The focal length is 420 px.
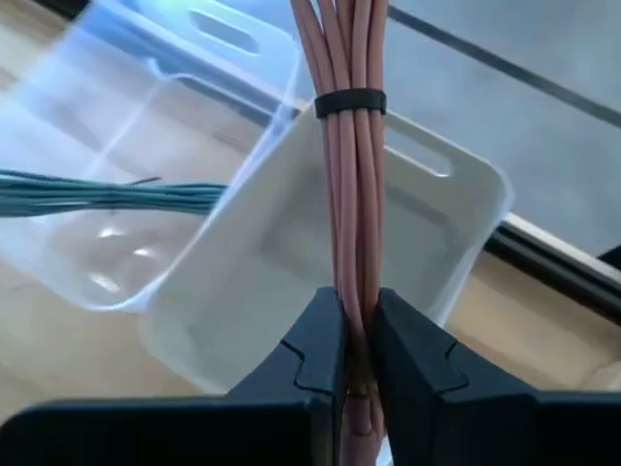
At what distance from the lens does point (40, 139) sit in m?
0.340

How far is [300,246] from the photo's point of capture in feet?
1.003

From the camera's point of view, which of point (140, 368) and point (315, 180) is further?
point (315, 180)

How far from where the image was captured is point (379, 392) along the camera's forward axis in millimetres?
90

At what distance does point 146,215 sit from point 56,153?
3.88 inches

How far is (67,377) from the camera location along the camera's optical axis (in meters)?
0.266

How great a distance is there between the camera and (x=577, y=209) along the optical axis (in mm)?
1344

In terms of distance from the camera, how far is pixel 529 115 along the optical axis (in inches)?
59.26

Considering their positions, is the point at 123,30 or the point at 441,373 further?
the point at 123,30

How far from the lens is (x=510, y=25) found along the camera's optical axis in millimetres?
1710

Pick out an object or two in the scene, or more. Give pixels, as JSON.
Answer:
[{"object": "empty white plastic bin", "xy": [326, 264]}, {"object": "bundled salmon-pink cable", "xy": [344, 143]}]

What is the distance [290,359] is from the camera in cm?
6.9

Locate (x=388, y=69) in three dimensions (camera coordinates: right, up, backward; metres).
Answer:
(0.293, 0.611, -1.552)

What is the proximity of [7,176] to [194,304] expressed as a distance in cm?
12.9

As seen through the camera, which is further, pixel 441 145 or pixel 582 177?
pixel 582 177

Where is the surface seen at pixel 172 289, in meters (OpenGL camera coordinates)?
(-0.073, -0.030, -0.225)

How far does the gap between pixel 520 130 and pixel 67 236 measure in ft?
5.037

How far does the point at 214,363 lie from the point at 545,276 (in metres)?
0.246
